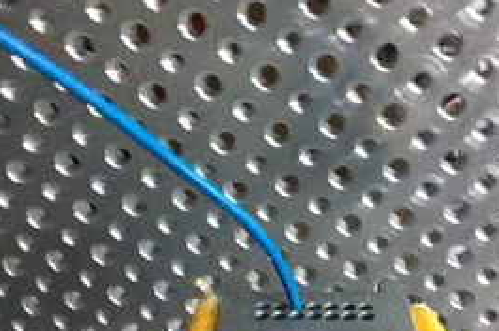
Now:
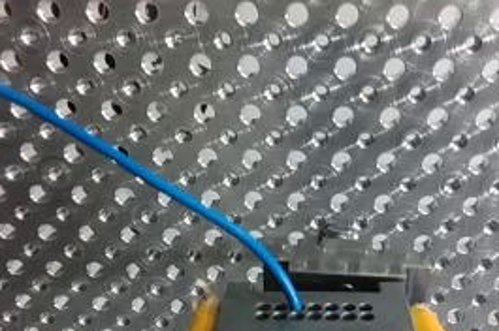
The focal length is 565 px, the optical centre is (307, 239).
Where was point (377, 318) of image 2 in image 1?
moved
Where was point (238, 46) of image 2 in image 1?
out of view
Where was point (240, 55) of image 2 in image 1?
out of view
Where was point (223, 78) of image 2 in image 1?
out of view
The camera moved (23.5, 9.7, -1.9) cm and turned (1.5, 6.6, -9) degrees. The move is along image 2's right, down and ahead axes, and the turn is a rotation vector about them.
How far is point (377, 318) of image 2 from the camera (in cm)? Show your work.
Match in image 1: it moved, so can't triangulate
Estimated depth ≈ 13.1 cm
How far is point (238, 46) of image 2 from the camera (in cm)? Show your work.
Match in image 1: out of view, so can't triangulate
Estimated depth ≈ 23.2 cm
